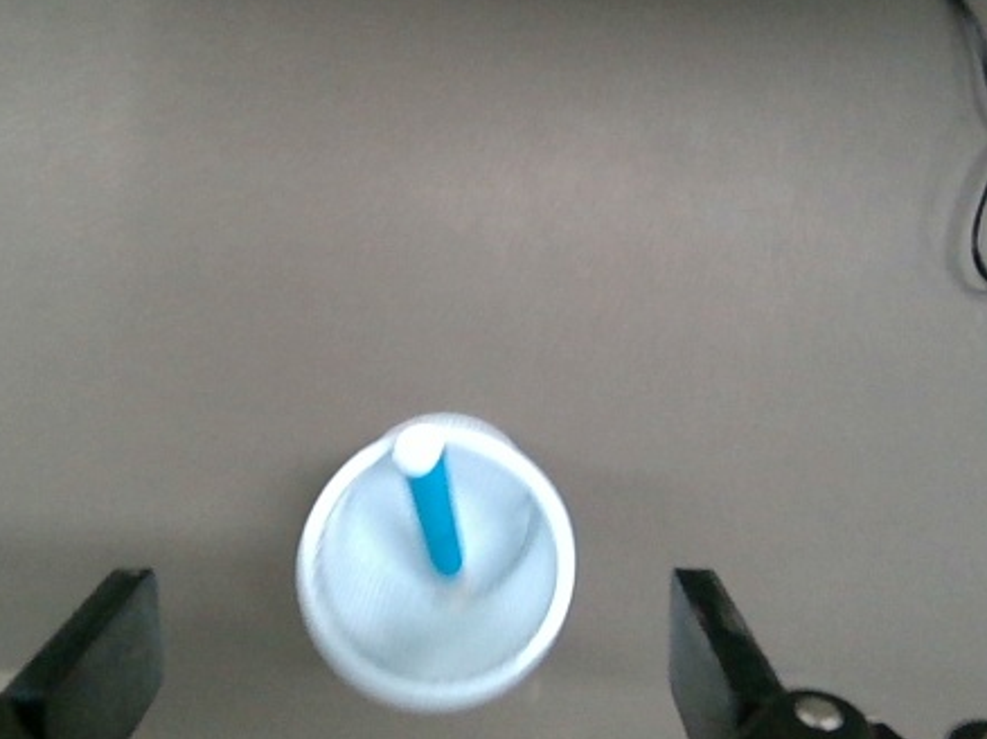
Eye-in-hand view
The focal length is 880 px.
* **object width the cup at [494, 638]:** 0.092 m
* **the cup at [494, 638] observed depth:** 0.319 m
